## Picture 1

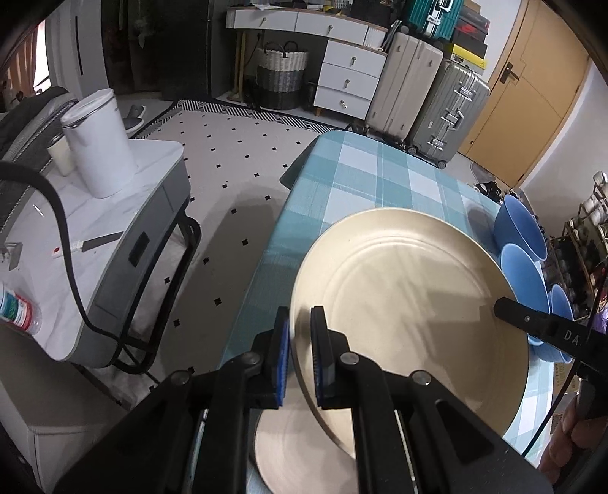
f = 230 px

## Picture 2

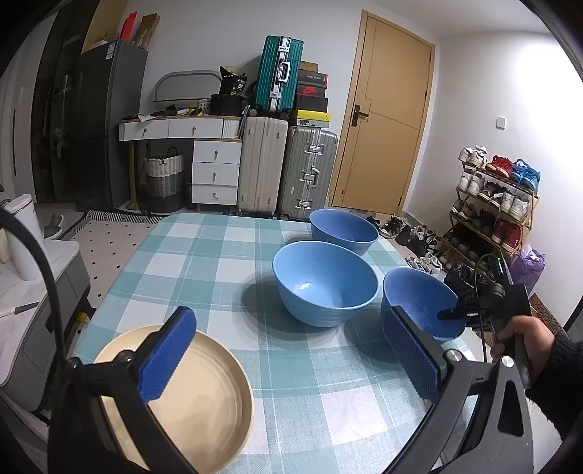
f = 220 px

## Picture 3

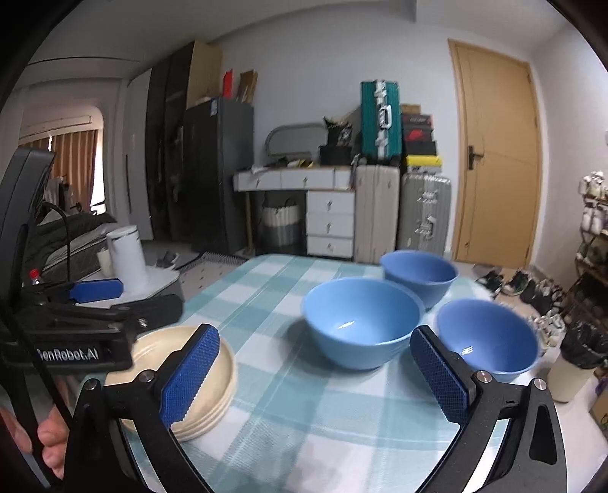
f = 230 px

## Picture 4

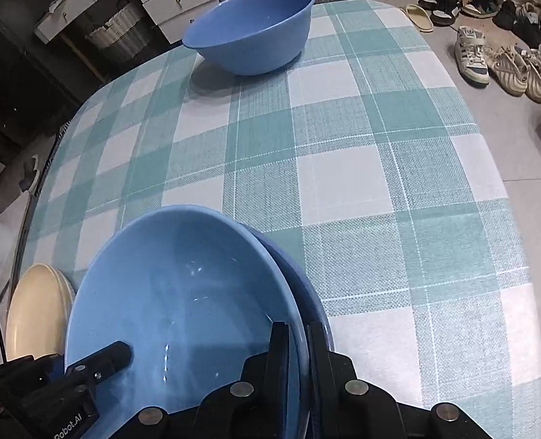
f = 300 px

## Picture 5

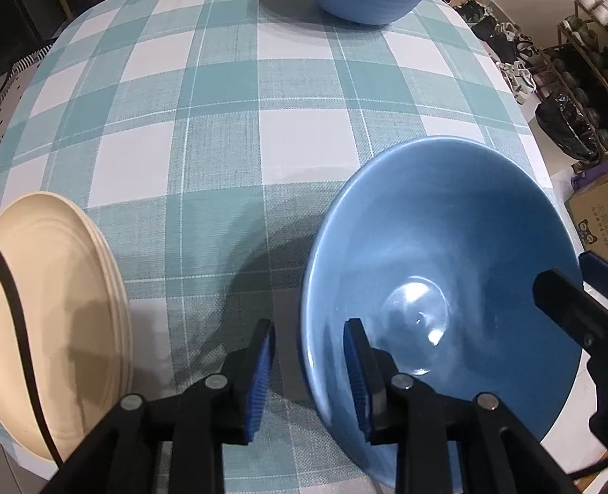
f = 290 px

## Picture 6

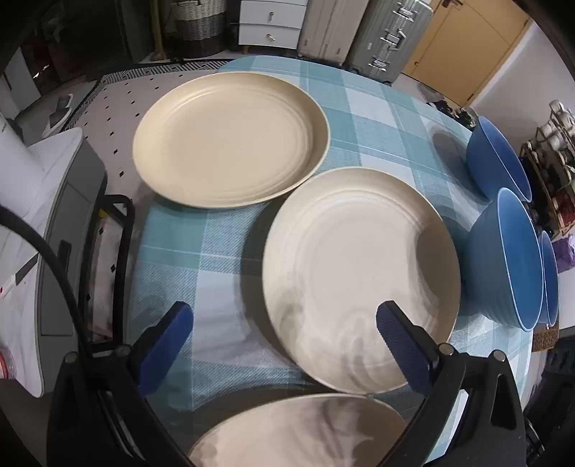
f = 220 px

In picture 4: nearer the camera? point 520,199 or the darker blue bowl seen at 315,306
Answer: the darker blue bowl seen at 315,306
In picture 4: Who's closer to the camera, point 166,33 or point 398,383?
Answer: point 398,383
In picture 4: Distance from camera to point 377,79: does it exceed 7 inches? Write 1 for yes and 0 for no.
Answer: 1
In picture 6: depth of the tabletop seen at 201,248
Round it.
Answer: 7 inches
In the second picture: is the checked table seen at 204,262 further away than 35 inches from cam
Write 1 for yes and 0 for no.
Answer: 0
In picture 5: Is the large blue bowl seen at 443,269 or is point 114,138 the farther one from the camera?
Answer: point 114,138
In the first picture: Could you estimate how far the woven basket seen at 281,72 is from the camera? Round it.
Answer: 44 inches
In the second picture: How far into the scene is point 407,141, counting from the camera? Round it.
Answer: 77 inches
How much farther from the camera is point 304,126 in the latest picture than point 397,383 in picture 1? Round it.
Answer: 6 inches
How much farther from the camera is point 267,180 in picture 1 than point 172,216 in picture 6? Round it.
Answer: 31 inches
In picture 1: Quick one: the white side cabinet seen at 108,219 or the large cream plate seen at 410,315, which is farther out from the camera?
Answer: the white side cabinet
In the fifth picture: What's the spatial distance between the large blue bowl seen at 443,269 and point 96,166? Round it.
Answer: 11 inches
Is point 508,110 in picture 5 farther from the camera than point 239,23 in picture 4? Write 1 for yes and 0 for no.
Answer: 0
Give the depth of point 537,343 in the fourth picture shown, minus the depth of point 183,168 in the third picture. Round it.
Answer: -67 inches
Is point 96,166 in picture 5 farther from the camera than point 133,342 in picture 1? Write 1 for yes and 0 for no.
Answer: 0
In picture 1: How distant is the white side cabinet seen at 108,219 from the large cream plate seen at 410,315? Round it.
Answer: 21 inches
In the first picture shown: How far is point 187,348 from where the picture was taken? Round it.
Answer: 22 inches
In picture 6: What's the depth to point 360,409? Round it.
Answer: 5 inches
